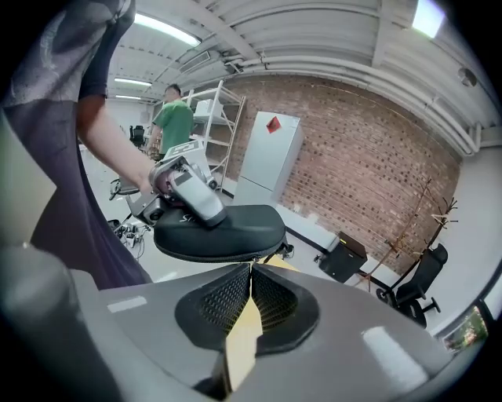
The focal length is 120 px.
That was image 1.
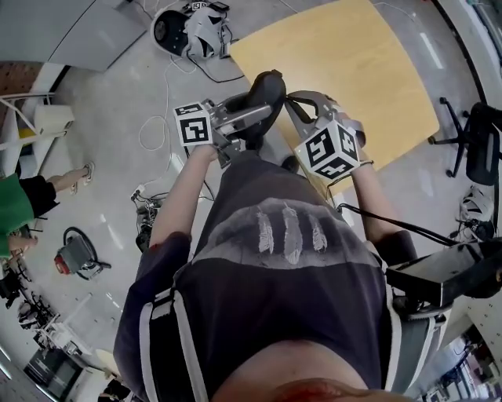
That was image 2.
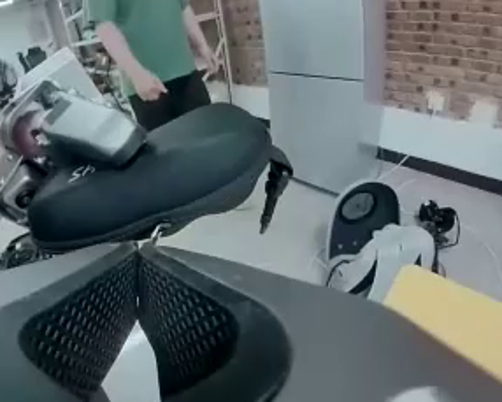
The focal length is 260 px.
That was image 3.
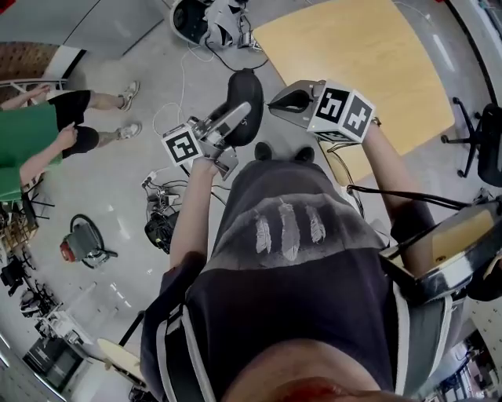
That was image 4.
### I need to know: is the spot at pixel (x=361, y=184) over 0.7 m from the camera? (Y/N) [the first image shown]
Y

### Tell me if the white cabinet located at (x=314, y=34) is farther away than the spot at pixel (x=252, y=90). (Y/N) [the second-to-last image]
N

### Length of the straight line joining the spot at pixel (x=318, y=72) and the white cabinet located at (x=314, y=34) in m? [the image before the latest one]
About 0.19 m

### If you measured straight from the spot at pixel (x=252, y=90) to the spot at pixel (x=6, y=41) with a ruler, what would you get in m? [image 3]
About 4.50 m

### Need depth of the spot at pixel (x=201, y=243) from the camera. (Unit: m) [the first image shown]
About 0.11 m

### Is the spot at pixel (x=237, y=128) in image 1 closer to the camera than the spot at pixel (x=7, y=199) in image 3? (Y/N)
N

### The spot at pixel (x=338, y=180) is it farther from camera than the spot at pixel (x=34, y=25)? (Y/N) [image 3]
N

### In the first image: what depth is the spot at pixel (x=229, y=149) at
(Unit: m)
About 2.27 m

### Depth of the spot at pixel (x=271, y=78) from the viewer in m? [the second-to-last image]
About 1.45 m

